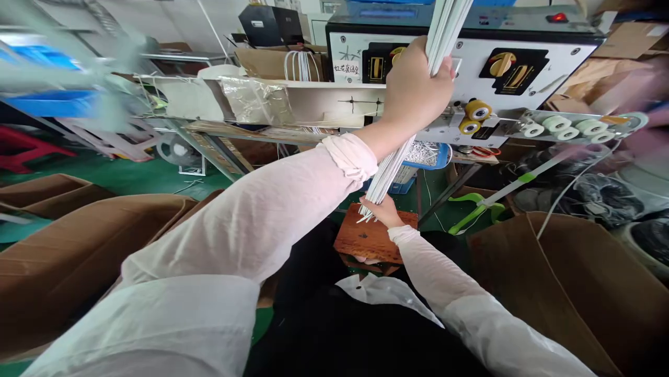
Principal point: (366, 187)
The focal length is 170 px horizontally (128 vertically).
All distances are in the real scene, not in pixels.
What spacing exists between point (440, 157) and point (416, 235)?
28.8 cm

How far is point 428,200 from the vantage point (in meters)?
1.409

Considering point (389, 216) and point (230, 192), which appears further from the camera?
point (389, 216)

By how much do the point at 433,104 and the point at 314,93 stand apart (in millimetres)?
346

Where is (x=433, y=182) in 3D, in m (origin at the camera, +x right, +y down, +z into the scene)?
(0.633, -0.068, 1.561)

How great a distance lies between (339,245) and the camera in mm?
527

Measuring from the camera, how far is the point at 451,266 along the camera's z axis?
31.1cm

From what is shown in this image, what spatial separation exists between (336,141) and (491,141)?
0.457 metres

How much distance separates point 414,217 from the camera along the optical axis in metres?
0.615

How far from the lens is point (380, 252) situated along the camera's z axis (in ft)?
1.700

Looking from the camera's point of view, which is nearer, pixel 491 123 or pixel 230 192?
pixel 230 192

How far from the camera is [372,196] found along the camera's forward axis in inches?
15.50

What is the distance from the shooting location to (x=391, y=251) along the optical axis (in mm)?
529

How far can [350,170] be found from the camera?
5.94 inches

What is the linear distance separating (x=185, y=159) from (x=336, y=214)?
66.57 inches

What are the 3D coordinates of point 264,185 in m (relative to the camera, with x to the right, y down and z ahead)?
(-0.082, -0.003, 0.133)

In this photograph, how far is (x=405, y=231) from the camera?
1.214 ft

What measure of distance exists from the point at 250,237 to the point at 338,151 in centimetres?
11.4

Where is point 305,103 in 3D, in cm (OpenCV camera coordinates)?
(-14.8, -26.7, 39.7)

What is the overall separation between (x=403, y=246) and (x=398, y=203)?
1.211 meters
